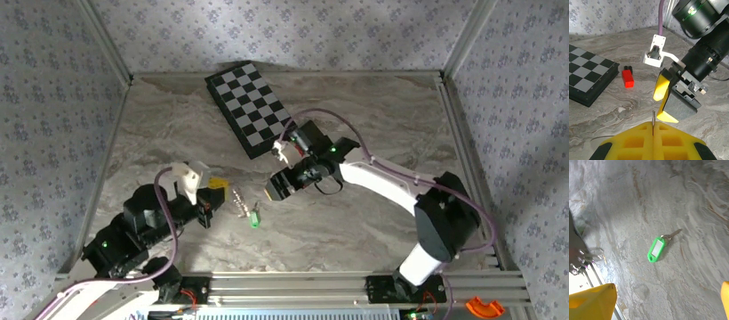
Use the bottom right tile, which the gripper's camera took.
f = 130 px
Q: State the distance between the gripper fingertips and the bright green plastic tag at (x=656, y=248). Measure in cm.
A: 14.1
